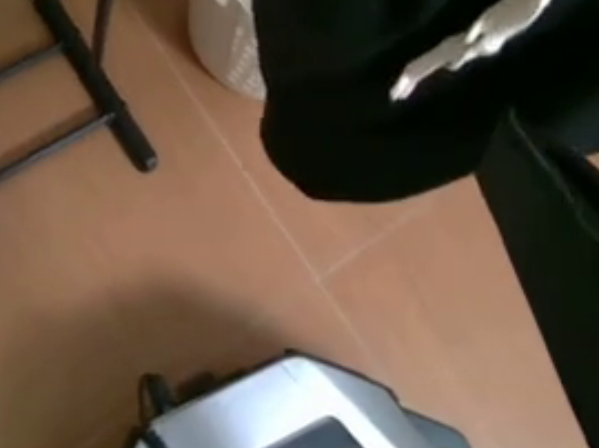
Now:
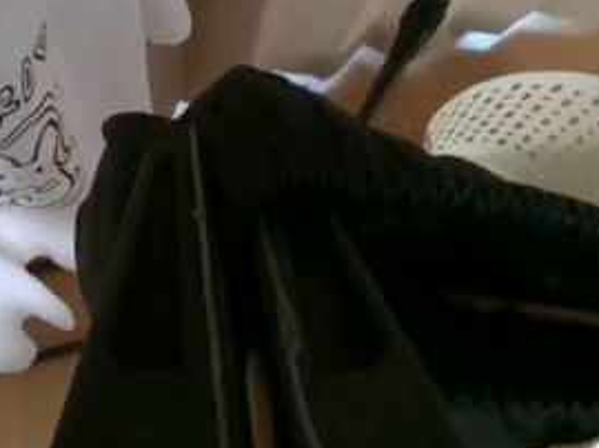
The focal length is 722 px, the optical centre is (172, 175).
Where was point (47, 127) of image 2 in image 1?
out of view
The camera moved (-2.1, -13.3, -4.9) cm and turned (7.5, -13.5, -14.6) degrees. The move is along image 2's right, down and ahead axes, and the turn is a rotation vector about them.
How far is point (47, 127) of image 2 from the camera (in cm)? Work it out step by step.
In image 1: out of view, so can't triangulate
Estimated depth ~ 63.6 cm
